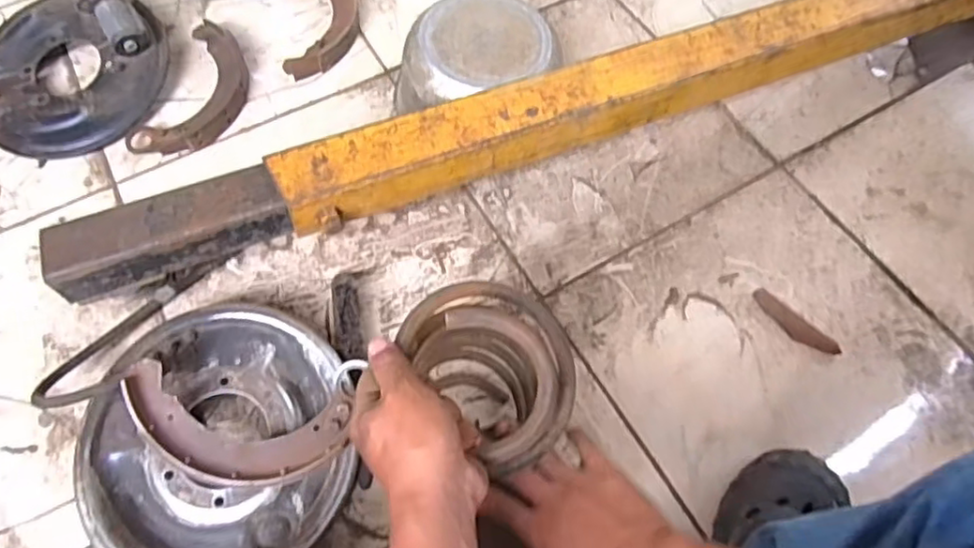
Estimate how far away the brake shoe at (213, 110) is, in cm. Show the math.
Edges: (217, 24), (136, 154)
True span parallel to the image plane: about 21.6 cm
Span in the image = sqrt((217 - 136)^2 + (154 - 24)^2) = 153 px
Focal length: about 650 px
Depth = focal length * true span / span in the image = 650 * 21.6 / 153 = 91.8 cm
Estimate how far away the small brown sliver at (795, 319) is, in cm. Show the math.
Edges: (753, 291), (836, 355)
True span parallel to the image plane: about 12.6 cm
Span in the image = sqrt((836 - 753)^2 + (355 - 291)^2) = 105 px
Depth = focal length * true span / span in the image = 650 * 12.6 / 105 = 78.0 cm
